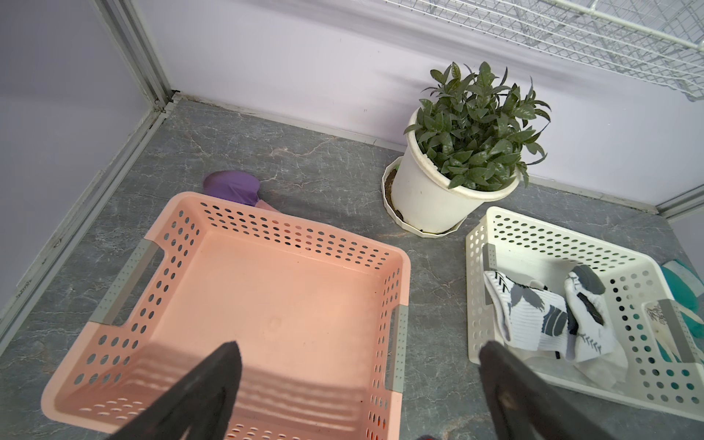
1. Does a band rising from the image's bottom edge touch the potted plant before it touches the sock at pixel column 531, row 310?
no
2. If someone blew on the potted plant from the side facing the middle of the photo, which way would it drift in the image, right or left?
right
